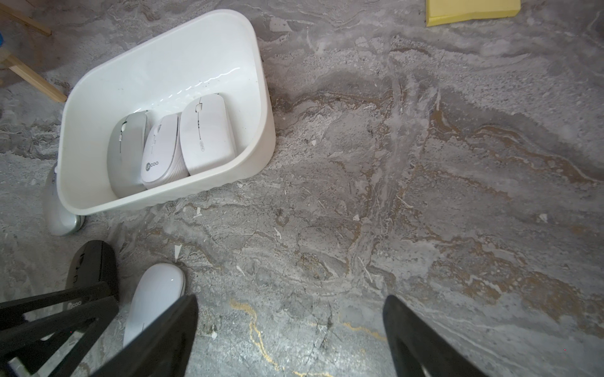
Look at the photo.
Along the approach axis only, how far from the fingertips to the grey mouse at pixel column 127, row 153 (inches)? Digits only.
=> 7.7
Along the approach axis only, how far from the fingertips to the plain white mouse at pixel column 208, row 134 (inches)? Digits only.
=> 6.6
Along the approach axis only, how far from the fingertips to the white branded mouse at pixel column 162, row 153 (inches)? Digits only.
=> 6.6
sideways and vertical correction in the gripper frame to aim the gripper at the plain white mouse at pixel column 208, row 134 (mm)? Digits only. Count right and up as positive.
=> -92, 31
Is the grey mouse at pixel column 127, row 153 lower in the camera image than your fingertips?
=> no
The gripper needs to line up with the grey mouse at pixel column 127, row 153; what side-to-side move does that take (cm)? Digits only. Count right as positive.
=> -20.9
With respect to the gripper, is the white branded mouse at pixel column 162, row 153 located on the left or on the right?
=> left
